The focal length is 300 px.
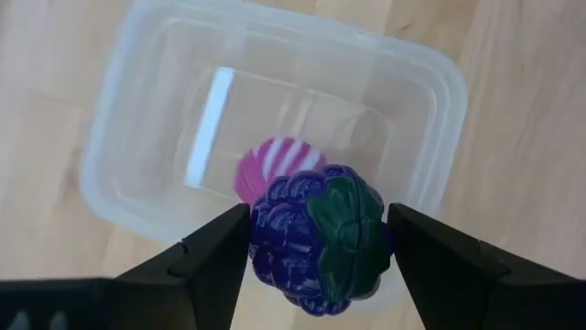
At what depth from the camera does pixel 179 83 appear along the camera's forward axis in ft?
0.656

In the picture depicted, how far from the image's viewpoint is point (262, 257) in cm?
9.6

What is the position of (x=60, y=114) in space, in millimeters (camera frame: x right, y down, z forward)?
(-170, -39, 212)

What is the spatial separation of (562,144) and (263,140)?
176 millimetres

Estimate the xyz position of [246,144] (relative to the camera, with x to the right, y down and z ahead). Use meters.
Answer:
(-0.032, -0.015, 0.193)

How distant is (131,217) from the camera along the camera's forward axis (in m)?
0.205

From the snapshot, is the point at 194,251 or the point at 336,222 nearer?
the point at 194,251

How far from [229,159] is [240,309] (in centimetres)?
9.8

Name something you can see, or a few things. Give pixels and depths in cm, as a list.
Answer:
- dark blue-purple toy berry (316,238): 8.9 cm
- tupperware (137,101): 20.4 cm

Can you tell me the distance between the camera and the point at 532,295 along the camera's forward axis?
0.163ft

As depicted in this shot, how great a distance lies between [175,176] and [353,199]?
0.144 metres

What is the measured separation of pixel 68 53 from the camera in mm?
212

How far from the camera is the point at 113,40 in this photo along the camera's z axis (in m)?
0.207

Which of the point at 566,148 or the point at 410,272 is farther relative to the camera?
the point at 566,148

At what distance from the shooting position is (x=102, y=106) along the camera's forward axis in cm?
20.8

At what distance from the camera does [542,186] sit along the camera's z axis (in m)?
0.170

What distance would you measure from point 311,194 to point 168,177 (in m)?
0.140
